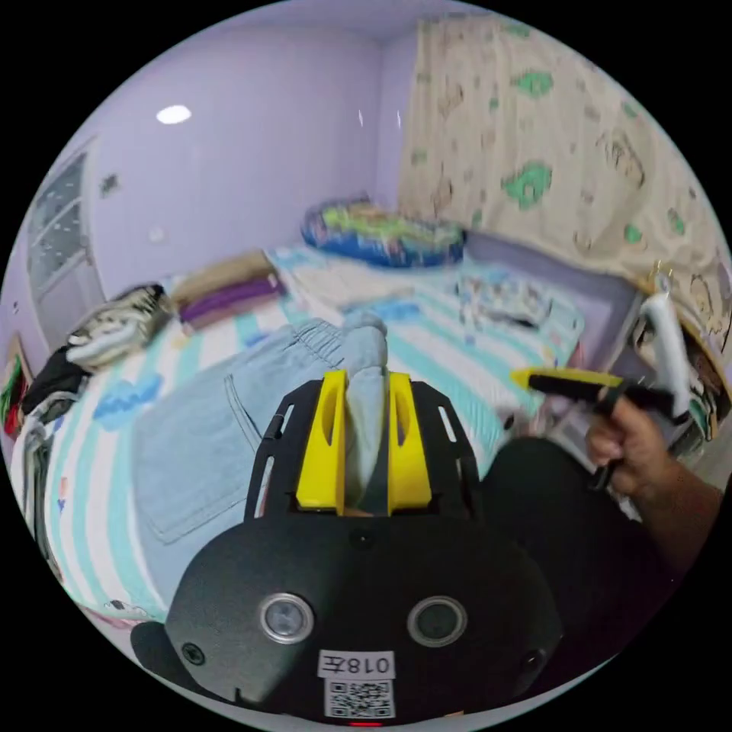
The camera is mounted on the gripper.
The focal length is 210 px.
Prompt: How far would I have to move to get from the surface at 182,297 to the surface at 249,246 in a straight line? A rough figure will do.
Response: 120 cm

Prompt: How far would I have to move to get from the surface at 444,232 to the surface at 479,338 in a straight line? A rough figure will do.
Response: 90 cm

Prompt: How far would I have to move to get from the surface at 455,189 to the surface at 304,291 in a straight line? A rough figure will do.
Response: 107 cm

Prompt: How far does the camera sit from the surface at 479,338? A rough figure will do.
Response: 55 cm

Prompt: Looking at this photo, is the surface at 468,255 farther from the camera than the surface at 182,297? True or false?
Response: true

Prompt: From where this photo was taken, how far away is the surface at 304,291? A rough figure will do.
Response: 73 cm

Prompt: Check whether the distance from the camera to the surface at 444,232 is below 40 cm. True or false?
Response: false

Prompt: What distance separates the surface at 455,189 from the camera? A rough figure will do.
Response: 91 cm

